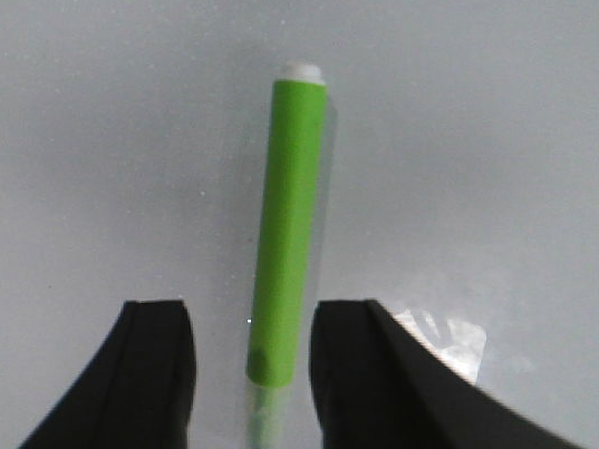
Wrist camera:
How wide is the green marker at (300, 90) from the gripper's point of view? Just about 15 mm.
For this image, determine the depth of the green marker at (300, 90). Maybe 157 mm.
How long is the green marker at (300, 90) at its longest point? About 101 mm.
